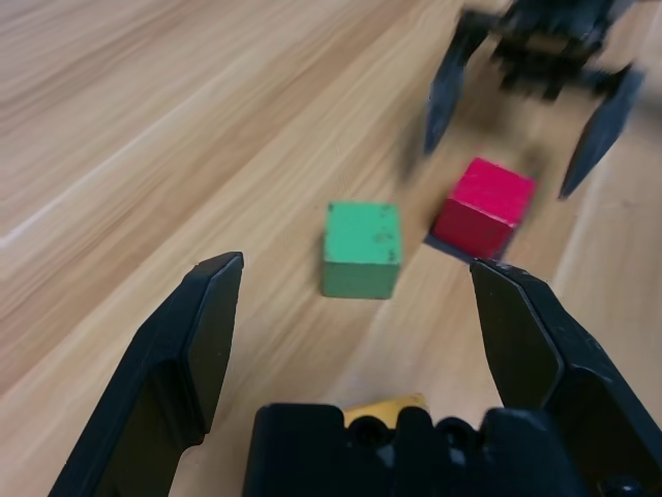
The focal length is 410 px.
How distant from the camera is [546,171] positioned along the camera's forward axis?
29.3cm

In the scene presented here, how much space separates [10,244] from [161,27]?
0.261 meters

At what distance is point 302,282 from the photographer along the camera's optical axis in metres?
0.237

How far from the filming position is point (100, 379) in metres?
0.203

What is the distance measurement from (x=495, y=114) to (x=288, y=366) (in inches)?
10.08

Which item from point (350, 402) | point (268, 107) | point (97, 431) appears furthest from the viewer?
point (268, 107)

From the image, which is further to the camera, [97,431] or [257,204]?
[257,204]

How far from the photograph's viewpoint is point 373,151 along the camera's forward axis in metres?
0.299

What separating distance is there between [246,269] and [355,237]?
0.072 meters

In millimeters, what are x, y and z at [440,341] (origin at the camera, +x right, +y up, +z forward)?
(58, -48, 219)

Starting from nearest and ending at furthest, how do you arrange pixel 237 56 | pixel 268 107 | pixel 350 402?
pixel 350 402
pixel 268 107
pixel 237 56

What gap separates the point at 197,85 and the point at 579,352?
1.138 ft

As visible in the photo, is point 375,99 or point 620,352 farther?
point 375,99

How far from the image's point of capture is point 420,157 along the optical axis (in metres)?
0.296

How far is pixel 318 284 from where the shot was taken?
23.7cm

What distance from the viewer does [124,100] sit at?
0.329 m

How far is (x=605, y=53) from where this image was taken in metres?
0.381

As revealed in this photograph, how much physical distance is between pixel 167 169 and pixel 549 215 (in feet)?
0.862

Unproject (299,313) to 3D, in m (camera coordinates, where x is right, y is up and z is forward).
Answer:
(-0.018, -0.034, 0.226)

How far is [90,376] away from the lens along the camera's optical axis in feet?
0.671

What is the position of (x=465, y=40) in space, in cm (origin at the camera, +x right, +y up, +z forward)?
(8.2, 12.9, 24.7)

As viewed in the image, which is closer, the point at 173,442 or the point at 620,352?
the point at 173,442

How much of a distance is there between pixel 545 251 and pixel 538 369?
19.4 centimetres
